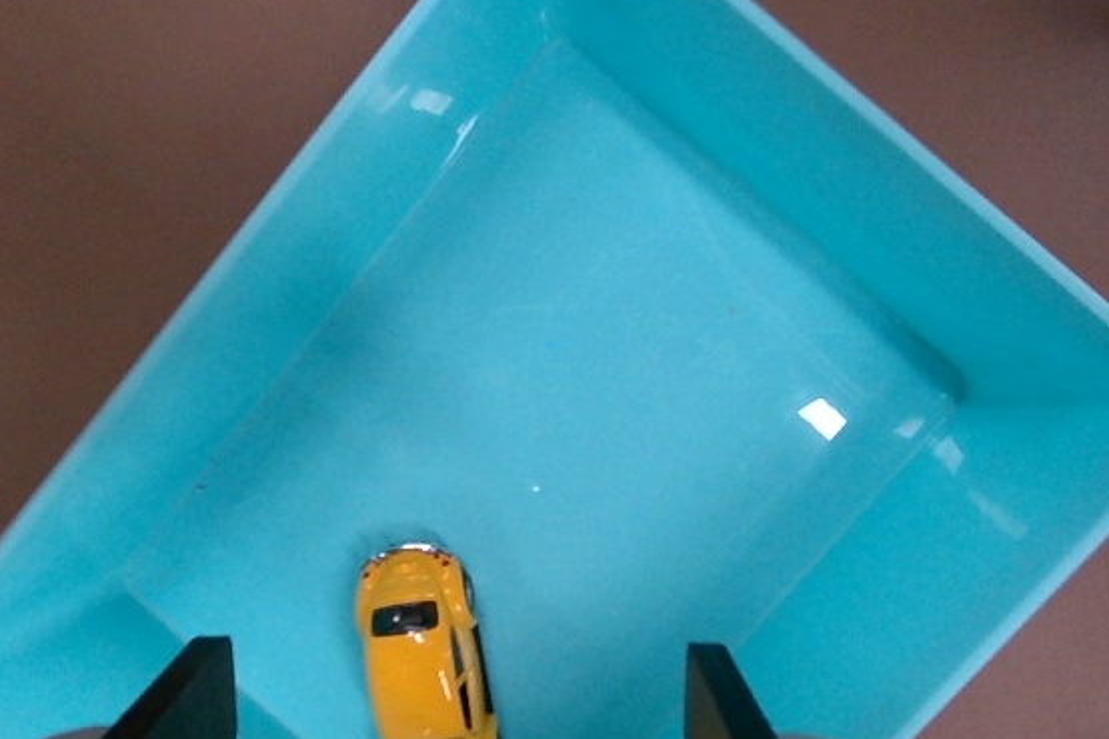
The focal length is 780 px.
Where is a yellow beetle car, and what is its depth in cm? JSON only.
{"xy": [417, 619], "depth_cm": 30.0}
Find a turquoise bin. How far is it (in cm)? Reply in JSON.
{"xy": [603, 305], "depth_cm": 31.1}
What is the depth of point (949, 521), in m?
0.26
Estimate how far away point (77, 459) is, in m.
0.23
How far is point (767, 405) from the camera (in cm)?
31.0
